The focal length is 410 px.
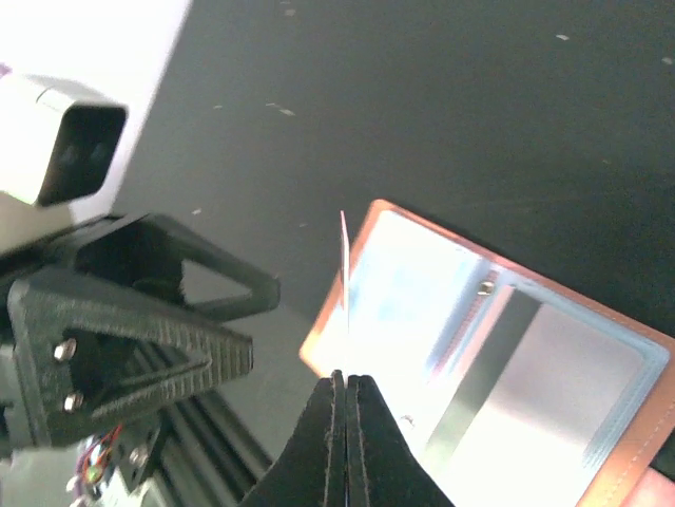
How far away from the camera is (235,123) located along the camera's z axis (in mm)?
389

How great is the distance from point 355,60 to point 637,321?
235 mm

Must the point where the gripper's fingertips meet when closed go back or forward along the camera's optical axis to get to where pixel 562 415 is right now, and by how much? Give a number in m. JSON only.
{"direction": "forward", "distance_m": 0.052}

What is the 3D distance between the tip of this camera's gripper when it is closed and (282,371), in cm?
17.8

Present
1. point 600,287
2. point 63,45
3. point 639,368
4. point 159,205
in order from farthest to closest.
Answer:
point 63,45 > point 159,205 > point 600,287 > point 639,368

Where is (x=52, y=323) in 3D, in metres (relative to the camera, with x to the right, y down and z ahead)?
(-0.093, 0.023, 0.136)

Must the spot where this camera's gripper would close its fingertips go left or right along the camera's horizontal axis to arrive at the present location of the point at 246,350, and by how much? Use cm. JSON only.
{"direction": "left", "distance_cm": 3.5}

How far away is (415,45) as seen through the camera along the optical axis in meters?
0.255

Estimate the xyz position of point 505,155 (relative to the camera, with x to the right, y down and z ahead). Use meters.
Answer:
(0.083, -0.047, 0.197)

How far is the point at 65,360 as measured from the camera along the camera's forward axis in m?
0.144

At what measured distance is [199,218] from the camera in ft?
1.283

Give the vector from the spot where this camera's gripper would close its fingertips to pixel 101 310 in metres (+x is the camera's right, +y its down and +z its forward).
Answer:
(-0.081, -0.015, 0.043)

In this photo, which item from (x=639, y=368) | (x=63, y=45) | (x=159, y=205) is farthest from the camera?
(x=63, y=45)

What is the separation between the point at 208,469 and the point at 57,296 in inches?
8.18

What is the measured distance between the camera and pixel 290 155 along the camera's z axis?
0.316 meters

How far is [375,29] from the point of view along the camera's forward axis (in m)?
0.285

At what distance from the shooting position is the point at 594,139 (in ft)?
0.563

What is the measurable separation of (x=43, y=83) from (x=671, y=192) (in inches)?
9.08

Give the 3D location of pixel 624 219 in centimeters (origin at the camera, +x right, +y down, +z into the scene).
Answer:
(11.2, -1.4, 15.7)

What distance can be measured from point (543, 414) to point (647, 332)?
46mm

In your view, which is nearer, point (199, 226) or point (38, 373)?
point (38, 373)

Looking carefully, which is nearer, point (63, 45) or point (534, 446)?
point (534, 446)

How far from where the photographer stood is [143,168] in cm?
52.8

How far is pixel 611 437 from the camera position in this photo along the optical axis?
0.137 metres

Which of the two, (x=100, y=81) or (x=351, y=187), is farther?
(x=100, y=81)

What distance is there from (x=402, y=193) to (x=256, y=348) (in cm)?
14.6

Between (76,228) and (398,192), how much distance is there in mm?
164
